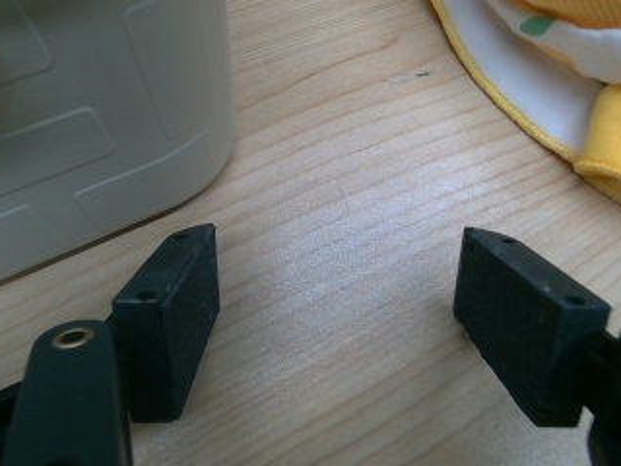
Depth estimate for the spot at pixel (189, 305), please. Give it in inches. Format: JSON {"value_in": 2.9}
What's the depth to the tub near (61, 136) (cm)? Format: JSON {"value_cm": 7.9}
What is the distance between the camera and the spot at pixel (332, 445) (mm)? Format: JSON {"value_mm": 92}
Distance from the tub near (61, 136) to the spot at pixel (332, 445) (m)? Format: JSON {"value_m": 0.084}
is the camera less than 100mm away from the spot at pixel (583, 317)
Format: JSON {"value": true}
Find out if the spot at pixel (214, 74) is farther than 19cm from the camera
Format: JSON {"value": false}
